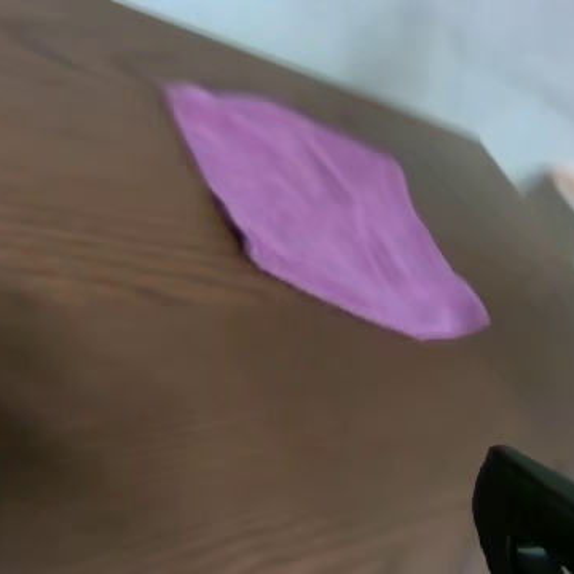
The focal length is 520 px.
How far away is the purple cloth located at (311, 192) from the hand's fingertips, in cm? No need to be exact. Answer in JSON.
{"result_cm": 42}
